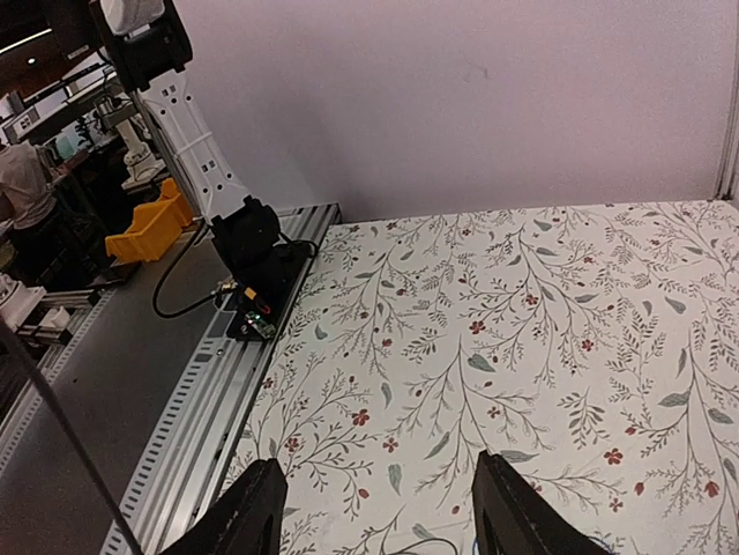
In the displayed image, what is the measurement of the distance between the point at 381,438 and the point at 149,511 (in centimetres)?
27.8

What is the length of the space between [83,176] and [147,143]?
2575mm

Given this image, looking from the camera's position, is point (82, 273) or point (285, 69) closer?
point (285, 69)

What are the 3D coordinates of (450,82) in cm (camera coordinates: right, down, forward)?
(11.9, -28.6, 53.0)

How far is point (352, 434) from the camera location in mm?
370

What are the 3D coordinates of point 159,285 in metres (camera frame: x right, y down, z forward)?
(-0.390, 0.018, 0.657)

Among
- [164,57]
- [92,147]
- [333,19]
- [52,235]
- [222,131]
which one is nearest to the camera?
[164,57]

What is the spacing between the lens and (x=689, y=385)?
29.4 centimetres

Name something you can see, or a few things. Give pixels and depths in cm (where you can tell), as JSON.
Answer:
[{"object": "metal rail", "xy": [209, 394], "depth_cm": 44.8}, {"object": "thin dark strand", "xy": [68, 429]}]

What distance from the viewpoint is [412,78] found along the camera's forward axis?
539 mm

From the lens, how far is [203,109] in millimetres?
641

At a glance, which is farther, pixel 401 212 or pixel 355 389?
pixel 401 212

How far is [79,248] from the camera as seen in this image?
2.486 m

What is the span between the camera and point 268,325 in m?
0.501

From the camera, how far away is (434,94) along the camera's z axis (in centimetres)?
54.7

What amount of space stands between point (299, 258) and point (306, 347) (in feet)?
0.585

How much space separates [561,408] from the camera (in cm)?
33.0
